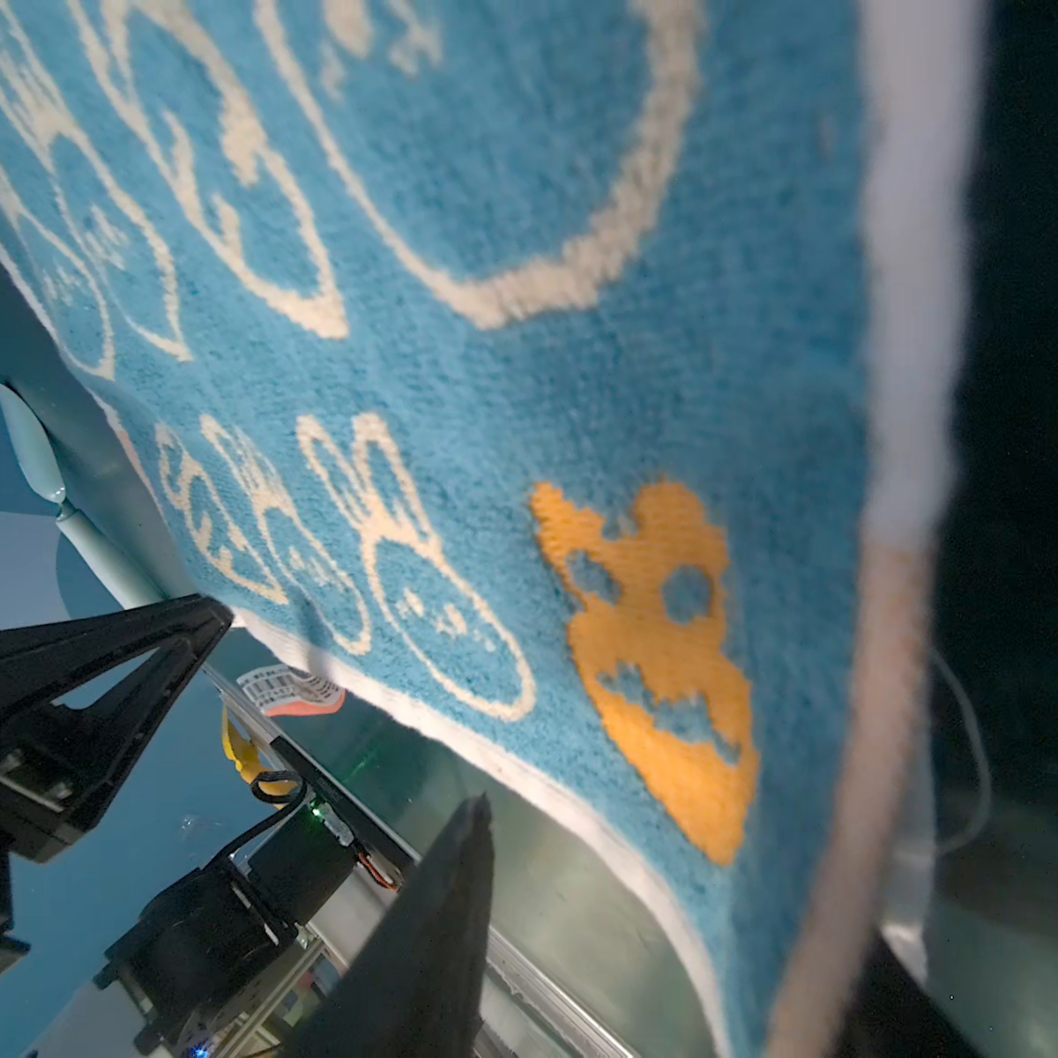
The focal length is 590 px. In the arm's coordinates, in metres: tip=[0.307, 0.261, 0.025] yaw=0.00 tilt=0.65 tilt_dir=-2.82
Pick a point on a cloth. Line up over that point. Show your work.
Cloth: at (481, 314)
Going straight down, the gripper lands at: (626, 799)
Offset right in the image ~ -0.021 m
Offset up in the image ~ 0.073 m
Image right, in the arm's axes = (cos(yaw), sin(yaw)) = (cos(0.00), sin(0.00)) = (1.000, 0.000)
Image up, in the arm's axes = (-sin(yaw), cos(yaw)) = (0.000, 1.000)
Move = offset right * image right + offset up * image up = -0.021 * (1.000, 0.000) + 0.073 * (0.000, 1.000) = (-0.021, 0.073) m
Target = tip + move = (0.307, 0.261) + (-0.021, 0.073) = (0.286, 0.334) m
Length of the move = sqrt((-0.021)**2 + 0.073**2) = 0.076 m
Lined up already (within 0.02 m)? 0.076 >= 0.02, so no
